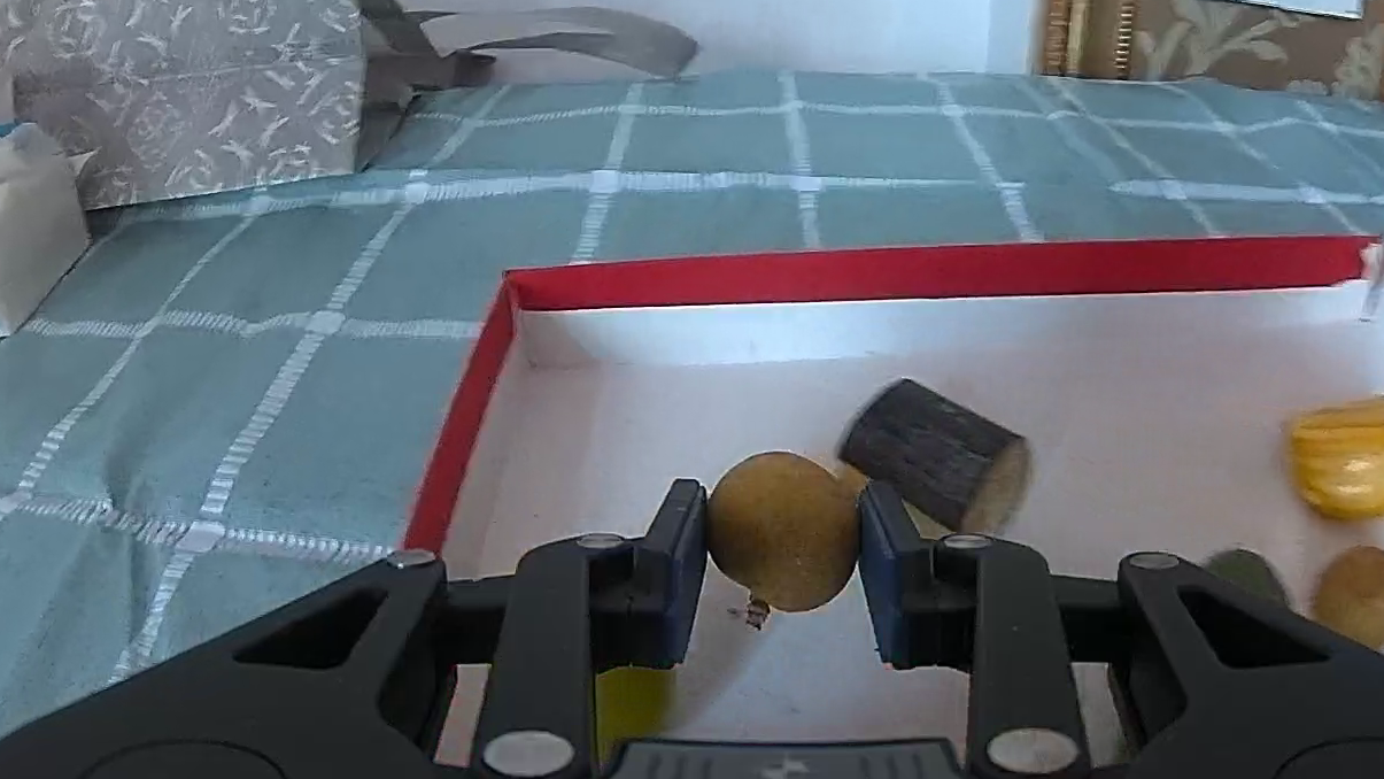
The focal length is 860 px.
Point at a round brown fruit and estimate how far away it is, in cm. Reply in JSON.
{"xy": [783, 531], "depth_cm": 13.2}
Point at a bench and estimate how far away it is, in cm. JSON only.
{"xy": [218, 359], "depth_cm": 26.0}
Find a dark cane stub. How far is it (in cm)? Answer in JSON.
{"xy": [936, 470], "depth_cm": 17.9}
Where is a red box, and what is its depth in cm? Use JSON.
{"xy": [907, 267], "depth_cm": 26.2}
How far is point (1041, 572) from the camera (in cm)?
9.2
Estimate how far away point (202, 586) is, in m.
0.18
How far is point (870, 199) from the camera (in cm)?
37.0
